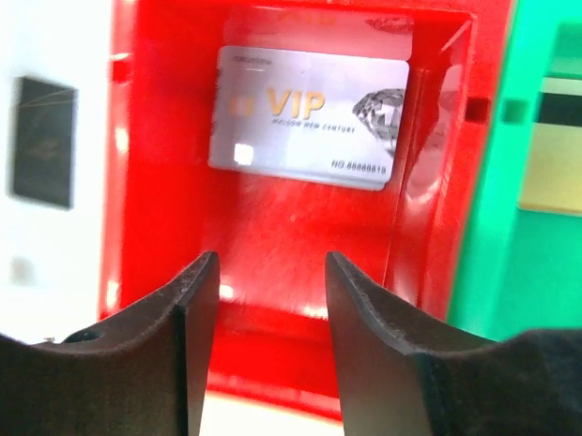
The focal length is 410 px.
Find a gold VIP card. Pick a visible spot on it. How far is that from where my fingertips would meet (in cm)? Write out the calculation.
Where the fingertips would meet: at (271, 259), depth ≈ 15.0 cm
Gold VIP card: at (308, 105), depth ≈ 19.3 cm
Ahead = object depth − fingertip depth = 19.3 − 15.0 = 4.3 cm
Right of the fingertips ≈ 1.7 cm
Down from the fingertips ≈ -6.8 cm
Total distance = √(ahead² + right² + down²) = √(4.3² + 1.7² + (-6.8)²) = 8.2 cm
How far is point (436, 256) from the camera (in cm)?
13.0
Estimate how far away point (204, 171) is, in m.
0.204
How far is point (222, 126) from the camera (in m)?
0.203
